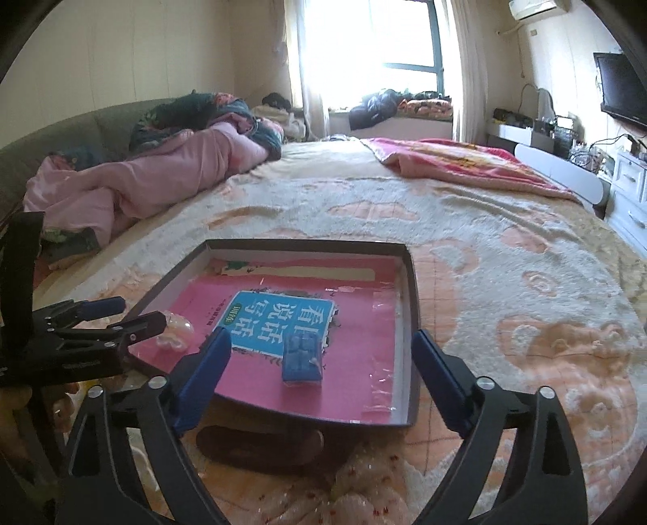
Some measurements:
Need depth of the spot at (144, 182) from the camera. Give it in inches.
The depth is 22.4 in.
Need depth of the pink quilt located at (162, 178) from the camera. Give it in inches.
The depth is 24.1 in.
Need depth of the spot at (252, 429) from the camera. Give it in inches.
The depth is 6.0 in.
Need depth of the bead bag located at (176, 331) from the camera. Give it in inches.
The depth is 8.6 in.
